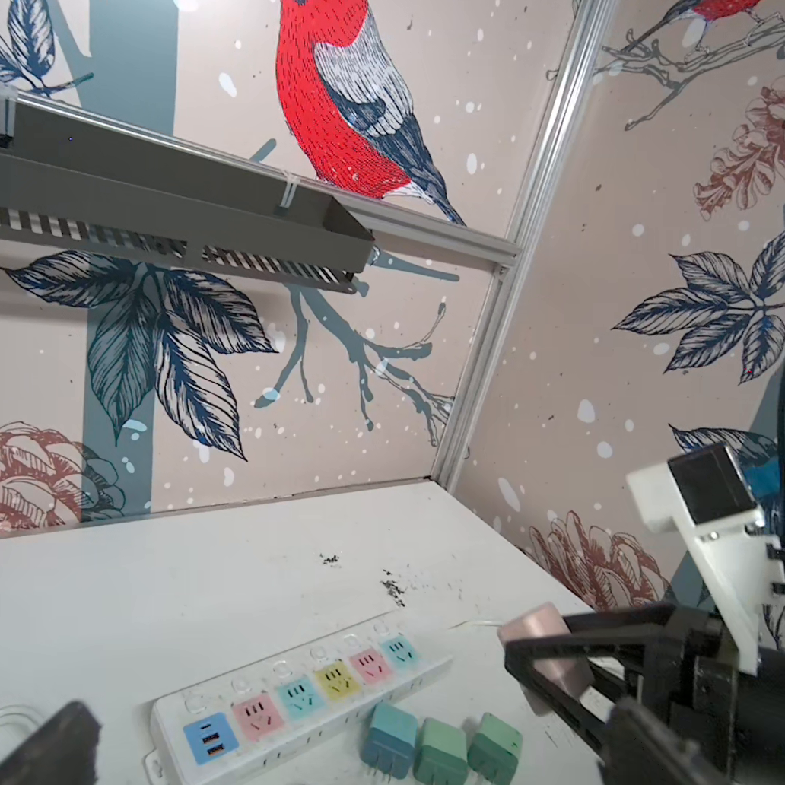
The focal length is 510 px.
If I'm looking into the lens and want the blue socket block at [387, 751] moved next to the long white power strip, do I move it to my right or left? Return JSON.
Answer:
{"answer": "right"}
Looking from the camera, on which side of the long white power strip would you fail to find the teal plug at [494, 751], left or right? Return JSON.
Answer:
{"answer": "left"}
